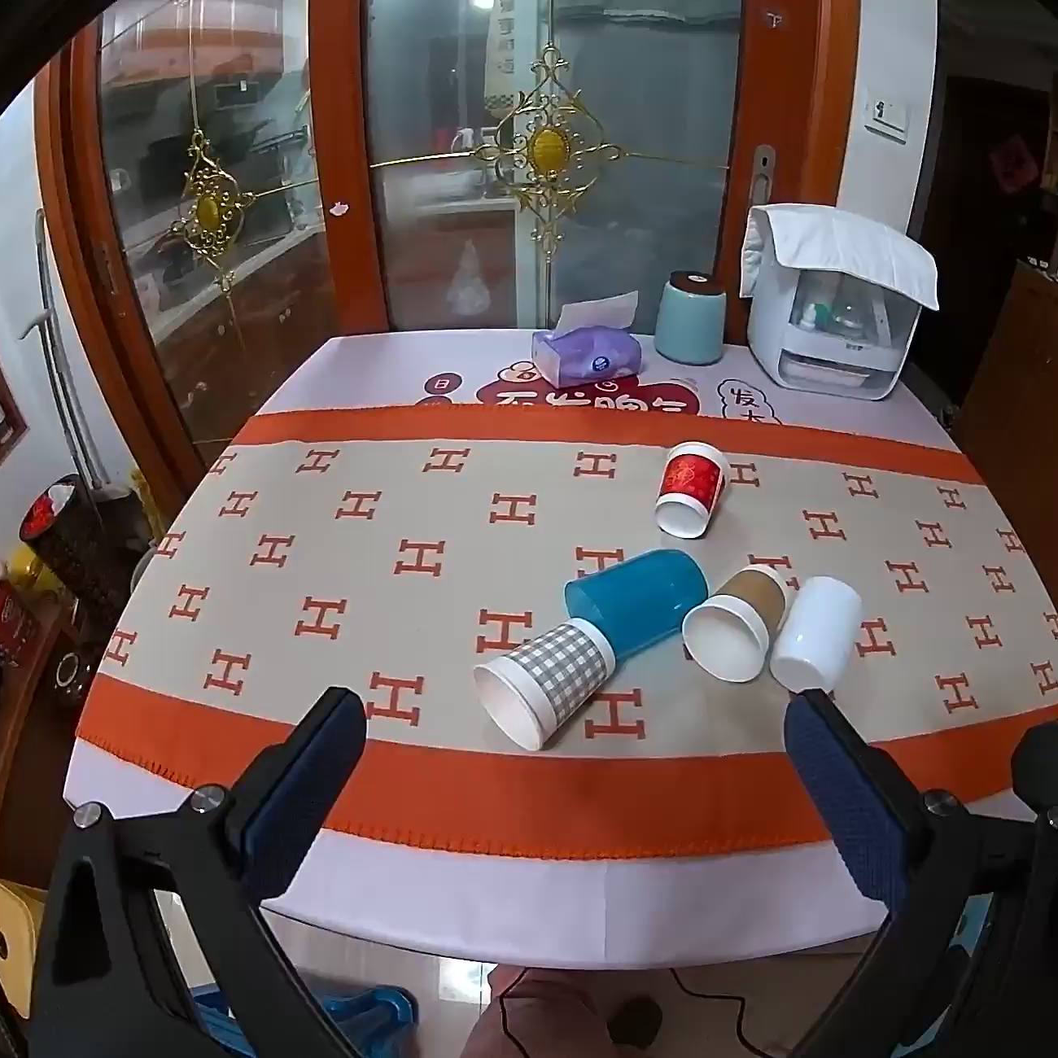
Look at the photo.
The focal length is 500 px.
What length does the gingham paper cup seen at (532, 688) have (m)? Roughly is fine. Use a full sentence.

The actual length of the gingham paper cup seen at (532, 688) is close to 0.10 m.

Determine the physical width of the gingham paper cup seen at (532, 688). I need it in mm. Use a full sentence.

Width-wise, the gingham paper cup seen at (532, 688) comes in at 58 mm.

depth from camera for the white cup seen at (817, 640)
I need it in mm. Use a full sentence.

From the viewpoint of this photo, the white cup seen at (817, 640) is 350 mm away.

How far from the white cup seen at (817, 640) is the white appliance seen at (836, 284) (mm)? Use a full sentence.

Going straight from the white appliance seen at (836, 284) to the white cup seen at (817, 640) covers 559 mm.

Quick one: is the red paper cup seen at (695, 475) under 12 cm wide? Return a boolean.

true

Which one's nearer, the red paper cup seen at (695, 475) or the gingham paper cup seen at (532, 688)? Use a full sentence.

Checking the red paper cup seen at (695, 475) against the gingham paper cup seen at (532, 688), the one with less depth is the gingham paper cup.

